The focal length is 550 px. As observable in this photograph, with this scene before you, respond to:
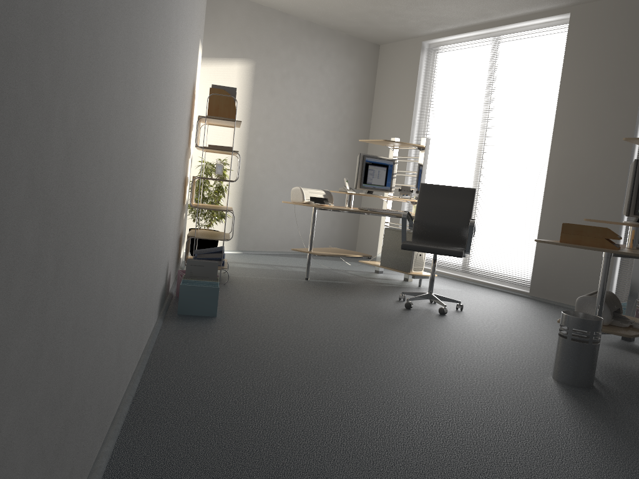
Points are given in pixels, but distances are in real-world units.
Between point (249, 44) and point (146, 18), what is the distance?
503cm

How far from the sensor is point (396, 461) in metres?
1.87

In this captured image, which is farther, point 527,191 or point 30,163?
point 527,191

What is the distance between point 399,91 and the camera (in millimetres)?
7445

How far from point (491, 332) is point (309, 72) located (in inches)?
174

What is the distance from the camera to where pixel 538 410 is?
2.52m

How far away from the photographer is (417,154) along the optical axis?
7.23 meters

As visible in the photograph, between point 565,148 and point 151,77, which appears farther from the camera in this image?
point 565,148

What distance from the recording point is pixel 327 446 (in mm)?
1924

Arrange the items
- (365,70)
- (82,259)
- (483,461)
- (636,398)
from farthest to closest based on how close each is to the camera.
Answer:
(365,70) → (636,398) → (483,461) → (82,259)

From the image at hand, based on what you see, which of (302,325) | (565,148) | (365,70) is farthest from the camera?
(365,70)

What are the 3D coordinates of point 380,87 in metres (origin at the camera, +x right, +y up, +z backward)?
(0.86, 2.12, -7.73)

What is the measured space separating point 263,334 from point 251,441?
1.37 m

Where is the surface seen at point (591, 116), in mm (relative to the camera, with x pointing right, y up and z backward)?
(2634, 1195, -5364)

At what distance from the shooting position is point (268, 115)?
685 centimetres

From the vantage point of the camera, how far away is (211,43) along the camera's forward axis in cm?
627

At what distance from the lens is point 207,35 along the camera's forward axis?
623 cm

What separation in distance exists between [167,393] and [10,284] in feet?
5.11

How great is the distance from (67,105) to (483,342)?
10.6 feet

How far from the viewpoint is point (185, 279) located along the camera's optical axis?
373 cm

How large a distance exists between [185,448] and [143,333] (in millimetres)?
884

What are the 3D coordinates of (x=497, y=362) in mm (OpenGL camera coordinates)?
(1042, -717, -3237)

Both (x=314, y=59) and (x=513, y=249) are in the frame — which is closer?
(x=513, y=249)
